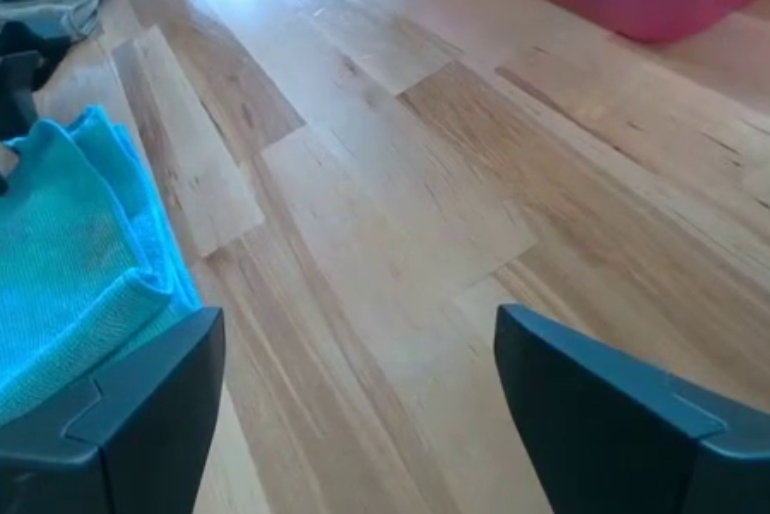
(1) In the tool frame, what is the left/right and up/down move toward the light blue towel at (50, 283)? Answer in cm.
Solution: Move 13.6 centimetres left and 5.9 centimetres down.
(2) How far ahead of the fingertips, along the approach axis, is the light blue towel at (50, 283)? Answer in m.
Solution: 0.144 metres from the fingertips.
